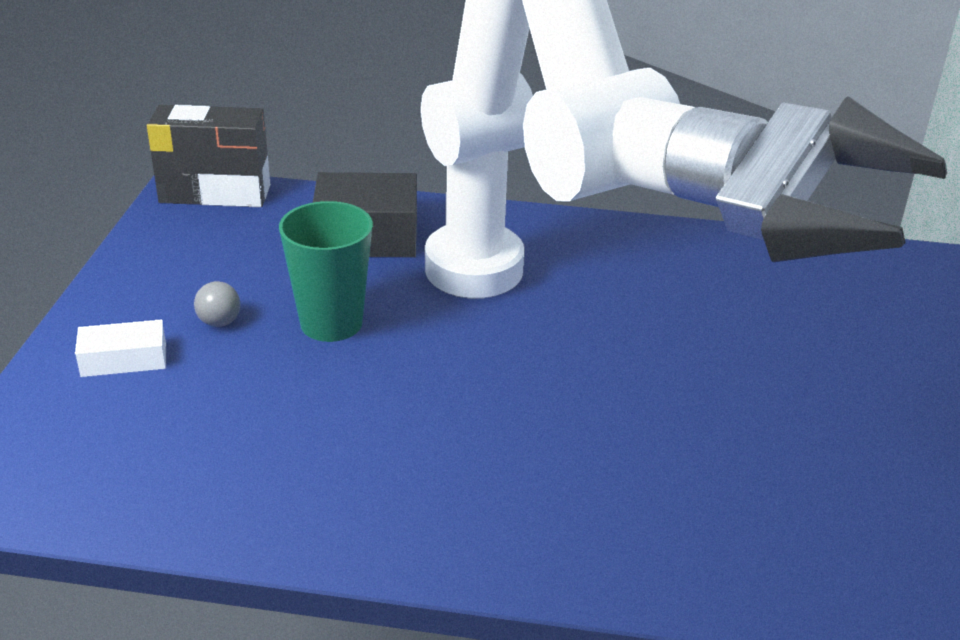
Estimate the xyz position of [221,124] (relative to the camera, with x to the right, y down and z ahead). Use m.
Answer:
(-0.274, -0.207, 1.260)

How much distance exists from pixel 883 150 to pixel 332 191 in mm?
662

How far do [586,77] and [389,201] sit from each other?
450 mm

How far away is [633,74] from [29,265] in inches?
88.30

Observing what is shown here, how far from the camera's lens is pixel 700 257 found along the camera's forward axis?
125.1 cm

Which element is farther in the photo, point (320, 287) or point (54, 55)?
point (54, 55)

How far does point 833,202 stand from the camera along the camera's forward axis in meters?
3.073

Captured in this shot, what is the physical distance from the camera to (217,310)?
3.616 feet

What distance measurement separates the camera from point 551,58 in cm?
82.5

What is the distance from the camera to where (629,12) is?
3724 millimetres

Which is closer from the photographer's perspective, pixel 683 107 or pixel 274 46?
pixel 683 107

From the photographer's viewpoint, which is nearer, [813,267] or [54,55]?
[813,267]

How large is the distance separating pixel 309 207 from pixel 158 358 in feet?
0.635

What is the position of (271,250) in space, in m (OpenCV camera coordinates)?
(-0.217, -0.072, 1.240)

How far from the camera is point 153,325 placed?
108.4cm

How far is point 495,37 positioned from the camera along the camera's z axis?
101.3 cm

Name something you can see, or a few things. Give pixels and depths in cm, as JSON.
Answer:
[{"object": "cup", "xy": [328, 270], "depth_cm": 105.7}, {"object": "block", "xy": [121, 348], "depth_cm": 105.5}]

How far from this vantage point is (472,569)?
891 millimetres
